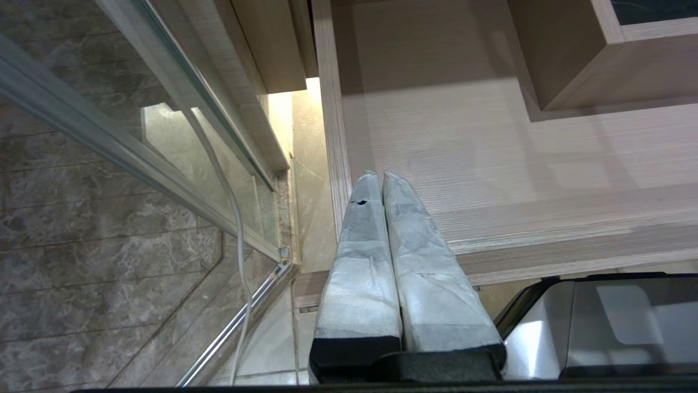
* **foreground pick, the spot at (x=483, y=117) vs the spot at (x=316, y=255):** the spot at (x=483, y=117)
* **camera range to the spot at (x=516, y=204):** 0.401 m
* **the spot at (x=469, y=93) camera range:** 0.439 m
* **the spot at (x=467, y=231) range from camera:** 0.392 m
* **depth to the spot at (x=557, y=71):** 0.388 m
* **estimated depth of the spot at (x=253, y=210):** 0.480 m
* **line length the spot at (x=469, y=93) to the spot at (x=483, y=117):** 0.037 m
